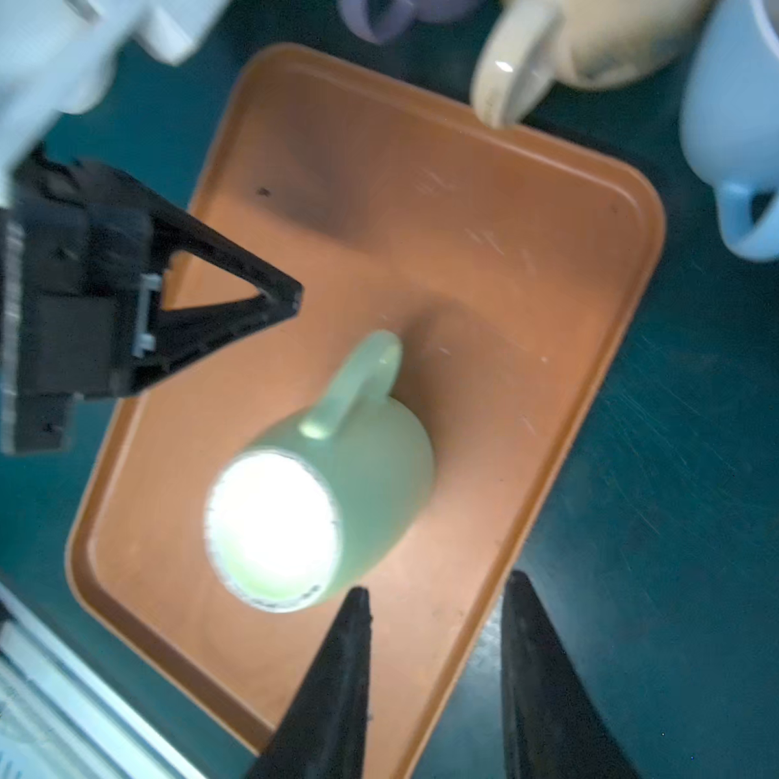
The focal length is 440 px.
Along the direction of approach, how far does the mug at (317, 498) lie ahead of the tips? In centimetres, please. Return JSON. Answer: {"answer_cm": 6.5}
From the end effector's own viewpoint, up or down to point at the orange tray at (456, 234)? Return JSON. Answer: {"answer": "up"}
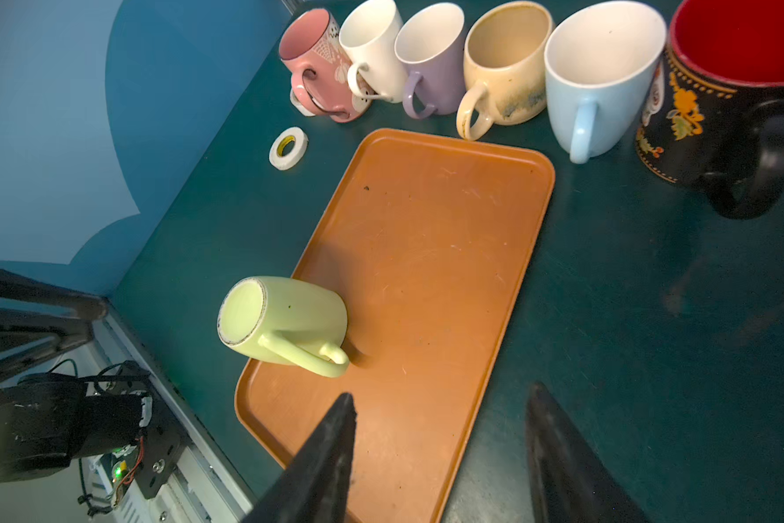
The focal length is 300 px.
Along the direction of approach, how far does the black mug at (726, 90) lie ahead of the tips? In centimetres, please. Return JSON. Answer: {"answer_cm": 14.6}
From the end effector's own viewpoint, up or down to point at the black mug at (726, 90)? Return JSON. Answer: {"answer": "up"}
